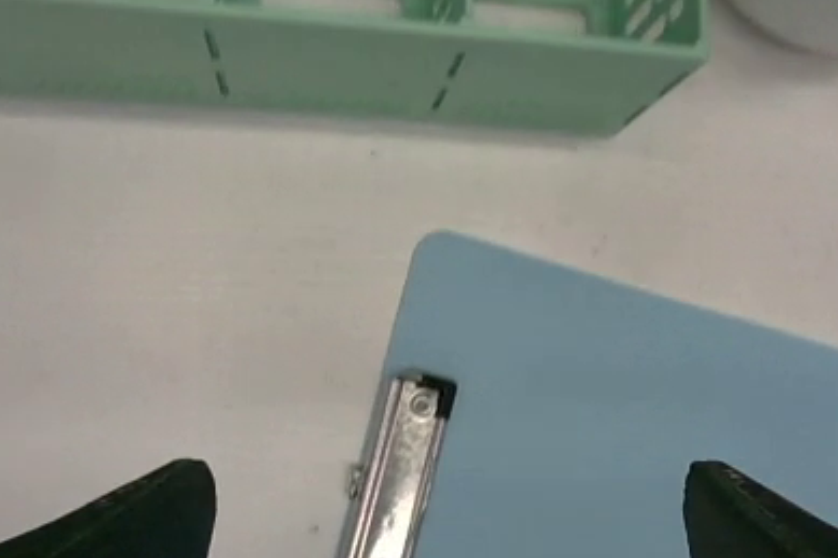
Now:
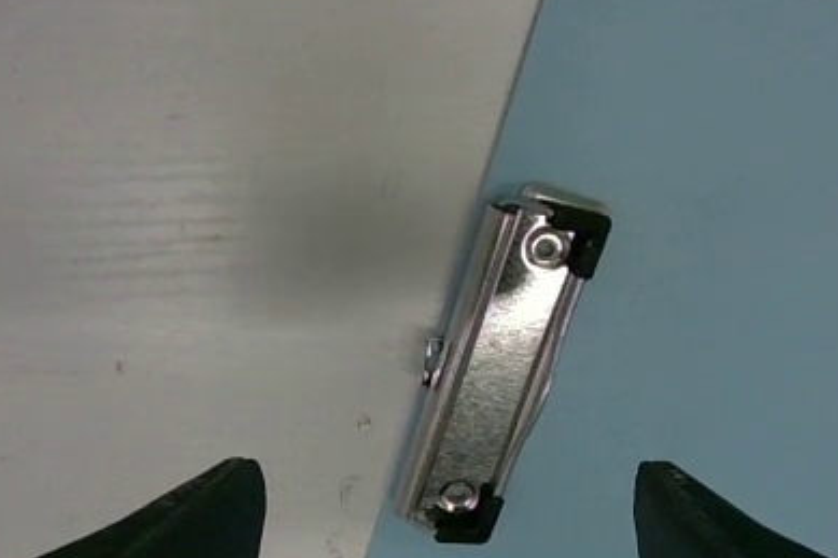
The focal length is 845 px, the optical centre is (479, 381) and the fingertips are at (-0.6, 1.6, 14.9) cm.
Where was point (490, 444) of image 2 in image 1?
[397, 539]
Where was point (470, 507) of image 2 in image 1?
out of view
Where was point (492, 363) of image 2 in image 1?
[394, 481]
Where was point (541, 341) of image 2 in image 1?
[424, 464]
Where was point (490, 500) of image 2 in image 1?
out of view
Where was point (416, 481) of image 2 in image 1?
out of view
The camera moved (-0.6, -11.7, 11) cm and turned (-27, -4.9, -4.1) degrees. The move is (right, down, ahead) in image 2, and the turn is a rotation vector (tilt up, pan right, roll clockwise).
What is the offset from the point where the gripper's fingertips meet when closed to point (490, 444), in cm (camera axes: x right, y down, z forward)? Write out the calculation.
In image 1: (397, 539)
Lens distortion: small
Without the rotation = (397, 539) rotated by (27, 4.9, 4.1) degrees = (473, 129)
Disparity in y = 129 - 444 = -315 px
Pixels from centre = 129 - 381 = -252 px
Depth = (focal length * move down - pixels from centre * move ahead) / disparity = (845 * (-11.7) - (-252) * 11) / (-315) = (-9886.5 - (-2772)) / (-315) = -7114.5 / (-315) = 22.6 cm
Right of the camera = (x - centre x) * depth / focal length = (490 - 479) * 22.6 / 845 = 0.3 cm
Down from the camera = (y - centre y) * depth / focal length = (444 - 381) * 22.6 / 845 = 1.7 cm
Offset = (right, down, depth) - fingertips = (0.3, 1.7, 22.6) - (-0.6, 1.6, 14.9) = (0.9, 0.1, 7.7) cm
Is that point where the fingertips would close? no
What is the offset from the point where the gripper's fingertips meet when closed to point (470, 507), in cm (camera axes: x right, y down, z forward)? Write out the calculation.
In image 1: out of view, so can't triangulate
Depth: about 22.9 cm
Right of the camera = (x - centre x) * depth / focal length = (470 - 479) * 22.9 / 845 = -0.2 cm
Down from the camera = (y - centre y) * depth / focal length = (507 - 381) * 22.9 / 845 = 3.4 cm
Offset = (right, down, depth) - fingertips = (-0.2, 3.4, 22.9) - (-0.6, 1.6, 14.9) = (0.4, 1.8, 8.0) cm
Is that point where the fingertips would close? no
